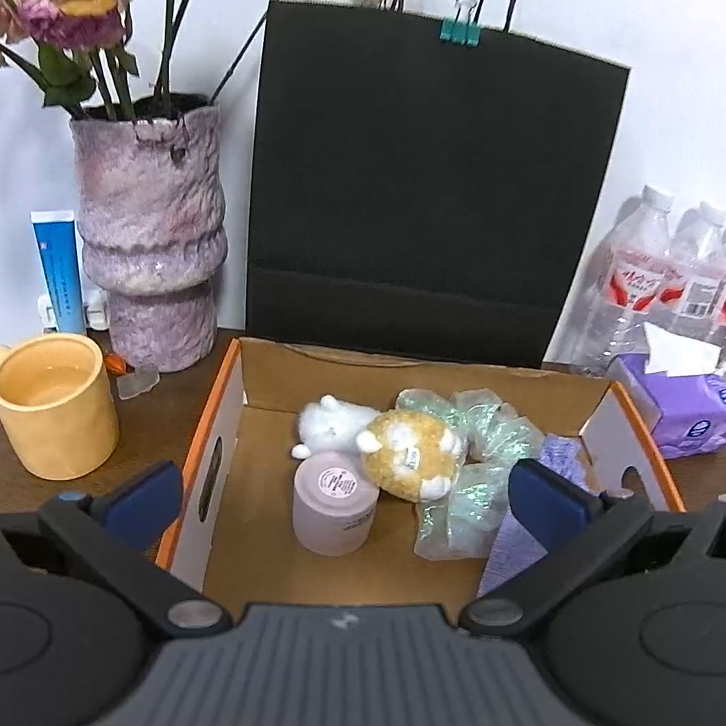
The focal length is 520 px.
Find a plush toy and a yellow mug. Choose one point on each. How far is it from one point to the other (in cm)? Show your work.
Plush toy: at (411, 452), depth ~ 28.7 cm
Yellow mug: at (48, 387), depth ~ 37.7 cm
Gap across the image ~ 28.7 cm
Depth gap = 37.7 - 28.7 = 9.0 cm
Straight-line distance = sqrt(gap across the image**2 + depth gap**2) = sqrt(28.7**2 + 9.0**2) = 30.1 cm
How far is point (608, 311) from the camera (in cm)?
47.2
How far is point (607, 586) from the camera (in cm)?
6.1
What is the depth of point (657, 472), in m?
0.325
